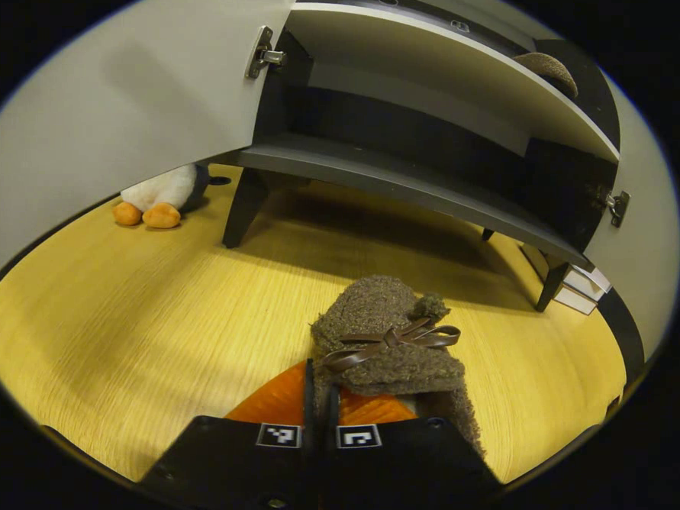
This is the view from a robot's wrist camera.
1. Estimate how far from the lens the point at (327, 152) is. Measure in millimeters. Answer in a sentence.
Along the camera's viewing axis, the point at (327, 152) is 238 mm out.
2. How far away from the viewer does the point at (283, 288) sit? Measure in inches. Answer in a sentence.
The point at (283, 288) appears at a camera distance of 9.4 in.
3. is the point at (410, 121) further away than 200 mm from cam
yes
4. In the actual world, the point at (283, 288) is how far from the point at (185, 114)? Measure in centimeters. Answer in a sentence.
The vector from the point at (283, 288) to the point at (185, 114) has a length of 19.6 cm.
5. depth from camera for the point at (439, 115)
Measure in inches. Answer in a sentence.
The z-distance from the camera to the point at (439, 115) is 14.3 in.
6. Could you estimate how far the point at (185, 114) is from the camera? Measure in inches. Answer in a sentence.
The distance between the lens and the point at (185, 114) is 3.7 in.
